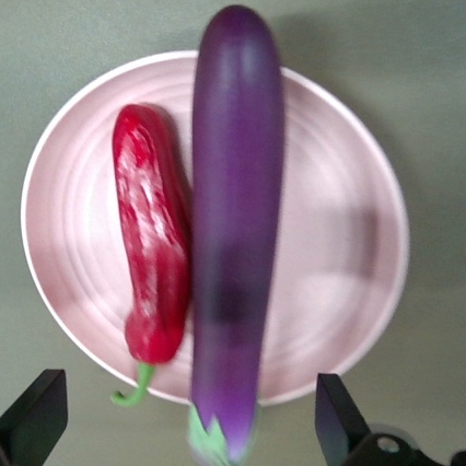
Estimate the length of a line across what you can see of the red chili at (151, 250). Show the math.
True span ≈ 15.0 cm
Edges: (151, 105), (152, 376)
Apparent span = √((152 - 151)² + (376 - 105)²) = 271 px
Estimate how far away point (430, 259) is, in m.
0.229
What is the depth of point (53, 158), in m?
0.217
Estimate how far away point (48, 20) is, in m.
0.209
